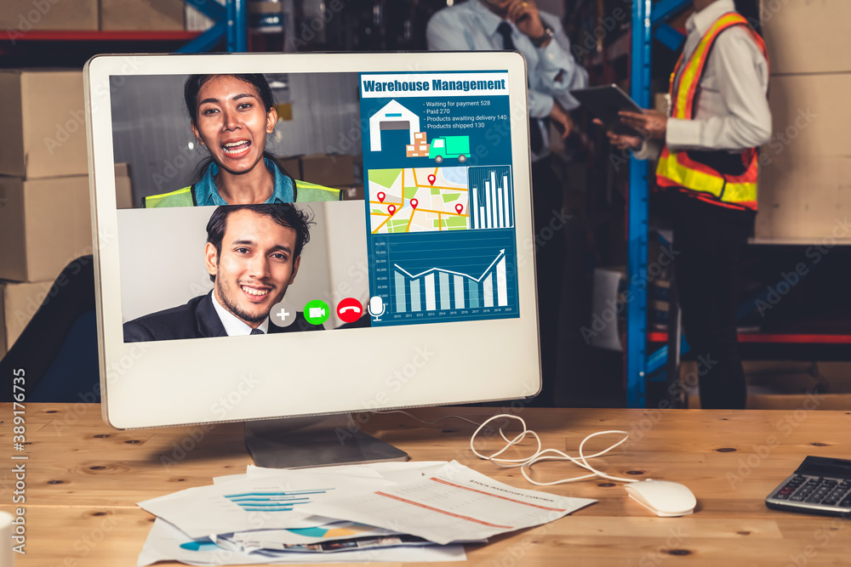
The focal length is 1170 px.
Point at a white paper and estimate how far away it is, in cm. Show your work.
Position in the image: (271, 498)
Edge pixels: (144, 508), (435, 465)
Size in the image = √((435 - 144)² + (508 - 465)²) = 294 px
True size ≈ 28.6 cm
Depth = focal length × true size / size in the image = 1170 × 28.6 / 294 = 113.8 cm
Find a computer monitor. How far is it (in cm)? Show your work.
Position in the image: (323, 246)
Edge pixels: (95, 246), (531, 229)
Size in the image = √((531 - 95)² + (246 - 229)²) = 436 px
True size ≈ 46.6 cm
Depth = focal length × true size / size in the image = 1170 × 46.6 / 436 = 125.1 cm
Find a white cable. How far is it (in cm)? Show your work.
Position in the image: (538, 453)
Edge pixels: (372, 412), (635, 479)
Size in the image = √((635 - 372)² + (479 - 412)²) = 271 px
True size ≈ 29.1 cm
Depth = focal length × true size / size in the image = 1170 × 29.1 / 271 = 125.6 cm
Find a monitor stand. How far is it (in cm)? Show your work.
Position in the image: (315, 444)
Edge pixels: (245, 439), (407, 454)
Size in the image = √((407 - 245)² + (454 - 439)²) = 163 px
True size ≈ 18.0 cm
Depth = focal length × true size / size in the image = 1170 × 18.0 / 163 = 129.2 cm
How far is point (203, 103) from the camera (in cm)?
123.1
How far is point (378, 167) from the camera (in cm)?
127.1
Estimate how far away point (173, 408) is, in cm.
121.8
